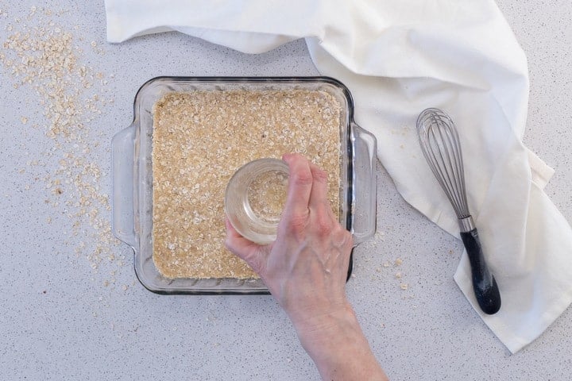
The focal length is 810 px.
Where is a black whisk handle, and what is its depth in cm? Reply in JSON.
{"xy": [481, 275], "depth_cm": 82.6}
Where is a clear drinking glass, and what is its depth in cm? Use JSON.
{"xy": [257, 198], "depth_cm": 80.7}
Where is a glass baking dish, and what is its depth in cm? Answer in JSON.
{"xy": [141, 175], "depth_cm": 82.8}
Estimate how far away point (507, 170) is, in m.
0.813
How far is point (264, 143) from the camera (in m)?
0.814
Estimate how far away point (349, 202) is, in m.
0.814
